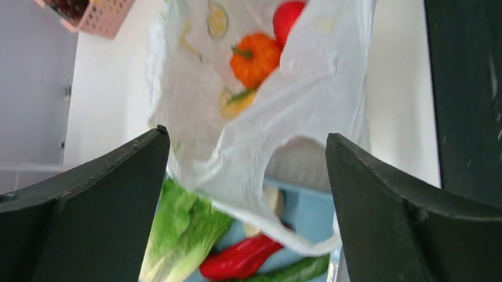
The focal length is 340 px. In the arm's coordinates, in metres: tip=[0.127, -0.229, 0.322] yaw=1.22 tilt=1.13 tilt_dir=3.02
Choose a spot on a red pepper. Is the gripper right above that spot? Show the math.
Red pepper: pixel (240, 259)
Where the gripper would land: (365, 157)
Error right in the image ~ -0.160 m
Error up in the image ~ -0.134 m
Image right, in the arm's axes = (cos(yaw), sin(yaw)) = (cos(1.22), sin(1.22)) = (0.344, 0.939)
Image up, in the arm's axes = (-sin(yaw), cos(yaw)) = (-0.939, 0.344)
Move = error right * image right + error up * image up = -0.160 * (0.344, 0.939) + (-0.134) * (-0.939, 0.344) = (0.071, -0.196) m
Goal = tip + move = (0.127, -0.229) + (0.071, -0.196) = (0.198, -0.425) m
Length of the move = sqrt(0.071**2 + (-0.196)**2) = 0.208 m
Lined up (within 0.02 m)? 0.208 >= 0.02, so no
